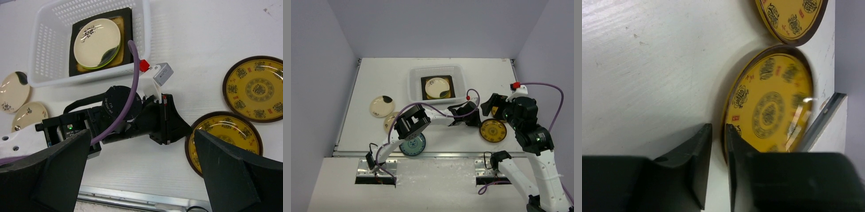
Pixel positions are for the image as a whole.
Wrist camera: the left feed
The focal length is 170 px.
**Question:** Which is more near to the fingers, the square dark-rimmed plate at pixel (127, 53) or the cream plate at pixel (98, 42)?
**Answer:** The square dark-rimmed plate.

